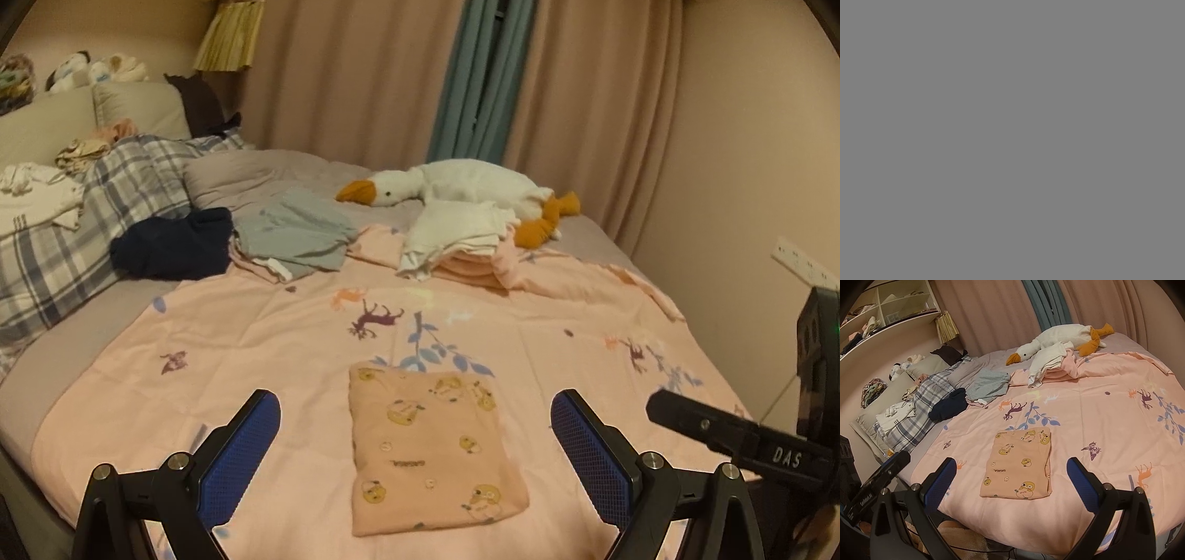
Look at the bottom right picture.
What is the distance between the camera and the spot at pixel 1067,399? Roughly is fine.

Looks like 20 inches.

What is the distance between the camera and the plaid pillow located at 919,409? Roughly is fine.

Looks like 30 inches.

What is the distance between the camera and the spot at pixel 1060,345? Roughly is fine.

Looks like 24 inches.

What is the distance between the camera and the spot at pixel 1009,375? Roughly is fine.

Looks like 31 inches.

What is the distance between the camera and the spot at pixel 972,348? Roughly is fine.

Looks like 59 inches.

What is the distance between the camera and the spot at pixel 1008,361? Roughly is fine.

Looks like 38 inches.

